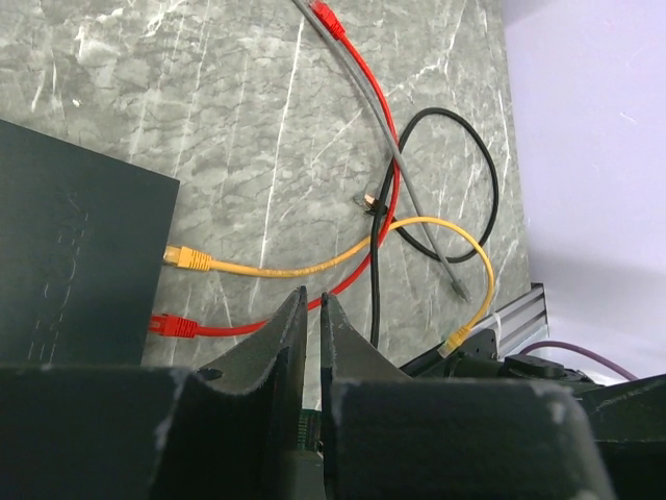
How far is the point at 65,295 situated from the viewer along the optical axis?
20.8 centimetres

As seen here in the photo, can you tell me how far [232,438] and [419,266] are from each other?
1.369ft

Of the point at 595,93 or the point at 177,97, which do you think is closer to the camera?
the point at 177,97

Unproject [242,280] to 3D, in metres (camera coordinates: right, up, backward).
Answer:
(-0.066, -0.021, -0.304)

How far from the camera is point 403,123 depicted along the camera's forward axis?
1.433ft

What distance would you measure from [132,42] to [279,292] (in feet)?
0.650

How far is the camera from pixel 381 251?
0.408 meters

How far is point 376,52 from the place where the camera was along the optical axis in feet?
1.348

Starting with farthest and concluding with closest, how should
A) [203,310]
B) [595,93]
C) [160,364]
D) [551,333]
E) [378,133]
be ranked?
1. [551,333]
2. [595,93]
3. [378,133]
4. [203,310]
5. [160,364]

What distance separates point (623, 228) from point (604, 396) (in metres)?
0.542

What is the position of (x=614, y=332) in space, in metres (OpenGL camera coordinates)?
(0.425, -0.120, -0.605)

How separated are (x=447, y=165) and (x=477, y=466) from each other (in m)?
0.496

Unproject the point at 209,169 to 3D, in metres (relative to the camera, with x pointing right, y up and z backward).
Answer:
(-0.086, 0.059, -0.288)

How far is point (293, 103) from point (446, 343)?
30.7 centimetres

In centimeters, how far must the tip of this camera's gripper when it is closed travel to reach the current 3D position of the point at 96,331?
14.0

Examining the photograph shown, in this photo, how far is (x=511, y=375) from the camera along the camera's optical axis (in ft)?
1.292

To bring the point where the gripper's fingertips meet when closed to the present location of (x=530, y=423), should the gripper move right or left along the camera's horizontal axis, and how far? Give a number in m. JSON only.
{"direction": "right", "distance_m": 0.021}

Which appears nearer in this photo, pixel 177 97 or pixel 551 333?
pixel 177 97

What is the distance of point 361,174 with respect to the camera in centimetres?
39.1

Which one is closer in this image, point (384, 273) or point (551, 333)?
point (384, 273)

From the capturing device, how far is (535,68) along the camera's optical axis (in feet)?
2.013

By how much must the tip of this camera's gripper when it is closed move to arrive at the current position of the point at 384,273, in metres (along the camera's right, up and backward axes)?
(0.059, -0.003, -0.260)

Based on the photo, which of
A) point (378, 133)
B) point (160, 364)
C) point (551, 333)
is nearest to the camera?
point (160, 364)

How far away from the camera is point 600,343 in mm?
622

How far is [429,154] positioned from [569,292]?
0.360m

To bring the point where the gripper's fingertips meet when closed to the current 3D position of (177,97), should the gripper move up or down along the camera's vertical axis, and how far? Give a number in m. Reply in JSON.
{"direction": "up", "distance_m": 0.123}

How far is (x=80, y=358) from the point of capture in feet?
0.694
